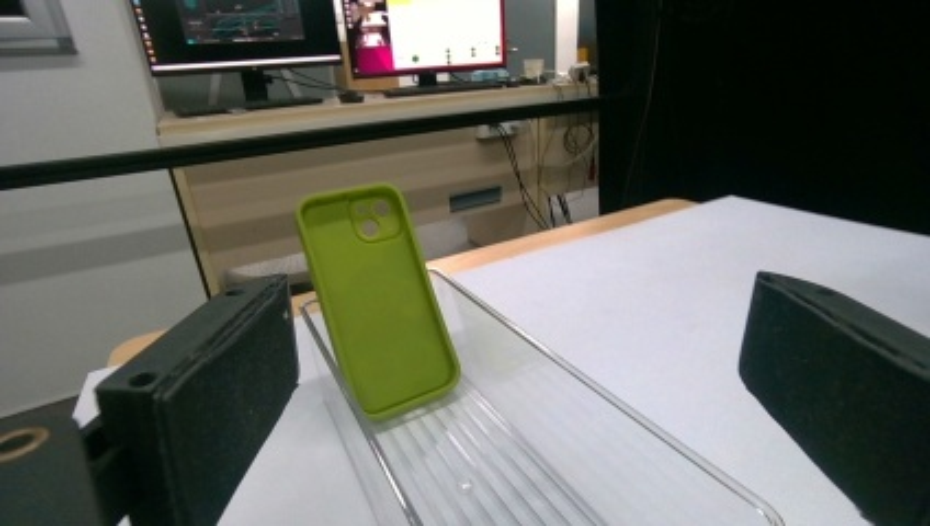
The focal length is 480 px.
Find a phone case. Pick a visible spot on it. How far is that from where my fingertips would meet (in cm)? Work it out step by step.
Where the fingertips would meet: at (507, 293), depth ~ 11.4 cm
Phone case: at (378, 299), depth ~ 32.2 cm
Forward = object depth - fingertip depth = 32.2 - 11.4 = 20.8 cm
Right of the fingertips ~ -6.9 cm
Down from the fingertips ~ 1.7 cm
Total distance = sqrt(forward**2 + right**2 + down**2) = sqrt(20.8**2 + (-6.9)**2 + 1.7**2) = 22.0 cm
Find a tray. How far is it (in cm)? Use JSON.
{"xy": [615, 419], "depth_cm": 20.1}
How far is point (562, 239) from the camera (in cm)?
65.5
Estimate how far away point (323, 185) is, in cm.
146.6
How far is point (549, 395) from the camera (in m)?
0.247
